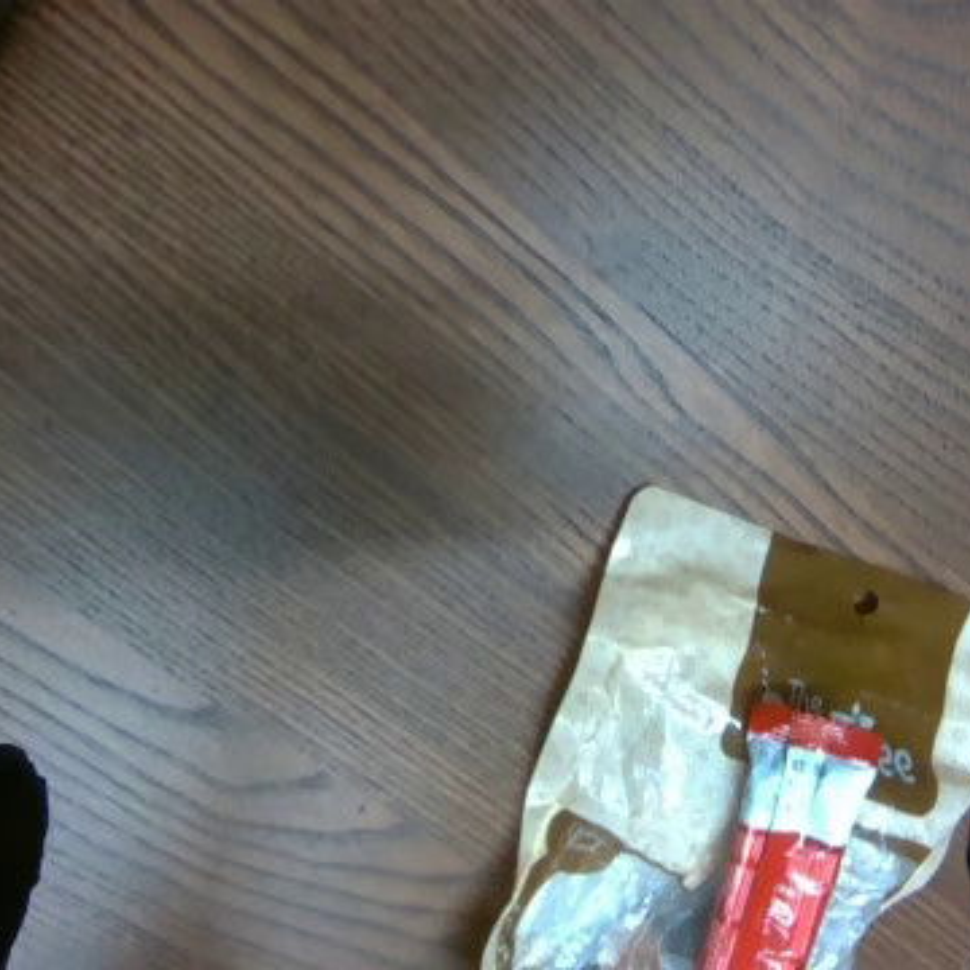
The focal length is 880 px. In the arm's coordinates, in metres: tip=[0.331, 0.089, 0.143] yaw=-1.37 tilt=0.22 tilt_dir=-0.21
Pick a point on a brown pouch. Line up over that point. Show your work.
Brown pouch: pixel (745, 615)
Where the gripper would land: (441, 474)
Gap right in the image ≈ 0.086 m
Gap up in the image ≈ -0.040 m
Image right, in the arm's axes = (cos(yaw), sin(yaw)) = (cos(-1.37), sin(-1.37)) = (0.199, -0.980)
Image up, in the arm's axes = (-sin(yaw), cos(yaw)) = (0.980, 0.199)
Move = gap right · image right + gap up · image up = 0.086 · (0.199, -0.980) + (-0.040) · (0.980, 0.199) = (-0.022, -0.092) m
Goal = tip + move = (0.331, 0.089) + (-0.022, -0.092) = (0.309, -0.003) m
Distance to move = √((-0.022)² + (-0.092)²) = 0.095 m
Lined up before the move (within 0.02 m)? 0.095 ≥ 0.02, so no
